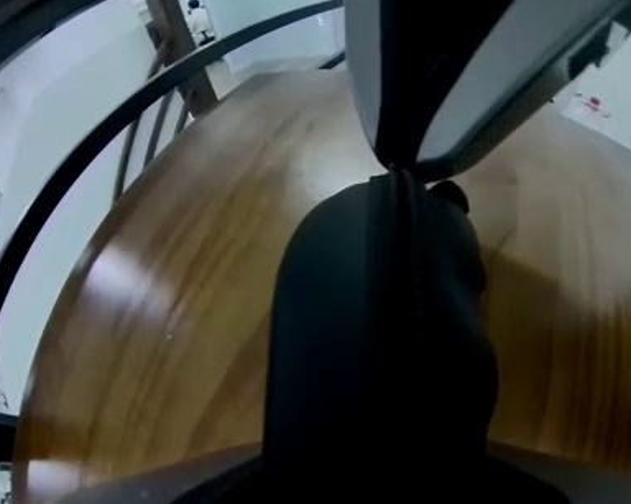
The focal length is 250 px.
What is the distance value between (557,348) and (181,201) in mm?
301

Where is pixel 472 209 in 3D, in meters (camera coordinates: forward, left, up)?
(0.151, -0.103, 0.034)

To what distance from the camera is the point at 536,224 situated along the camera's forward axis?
0.13 meters

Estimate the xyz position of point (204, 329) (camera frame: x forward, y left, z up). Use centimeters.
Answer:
(14.2, 6.8, -4.4)

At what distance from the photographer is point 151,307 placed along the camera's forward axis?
164 millimetres

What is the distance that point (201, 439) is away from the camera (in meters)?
0.10

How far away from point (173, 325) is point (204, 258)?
0.05 meters

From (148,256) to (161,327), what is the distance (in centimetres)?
7.3

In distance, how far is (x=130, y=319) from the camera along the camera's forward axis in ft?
0.54

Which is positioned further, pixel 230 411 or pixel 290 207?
pixel 290 207

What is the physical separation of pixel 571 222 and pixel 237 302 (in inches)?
9.35

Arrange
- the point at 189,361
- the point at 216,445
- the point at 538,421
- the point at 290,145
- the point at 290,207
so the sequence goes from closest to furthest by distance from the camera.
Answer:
1. the point at 538,421
2. the point at 216,445
3. the point at 189,361
4. the point at 290,207
5. the point at 290,145

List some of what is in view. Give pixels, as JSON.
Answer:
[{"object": "black glasses case", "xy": [385, 375]}]

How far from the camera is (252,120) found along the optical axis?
0.963ft

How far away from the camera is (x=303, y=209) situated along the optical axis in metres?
0.18

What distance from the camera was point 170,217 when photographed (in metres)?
0.22

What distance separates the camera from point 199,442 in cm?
10.3
